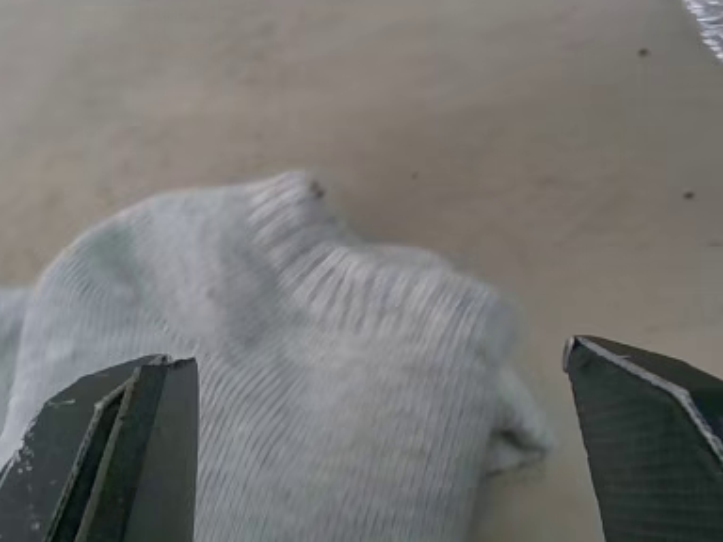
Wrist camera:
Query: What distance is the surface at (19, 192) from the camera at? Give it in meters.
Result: The surface at (19, 192) appears at a camera distance of 0.184 meters.
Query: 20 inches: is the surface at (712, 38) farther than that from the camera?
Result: No.
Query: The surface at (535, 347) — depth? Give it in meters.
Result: The depth of the surface at (535, 347) is 0.145 meters.
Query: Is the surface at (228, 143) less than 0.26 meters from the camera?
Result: Yes.
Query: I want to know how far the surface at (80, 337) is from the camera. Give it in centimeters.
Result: The z-distance from the camera to the surface at (80, 337) is 13.6 centimeters.
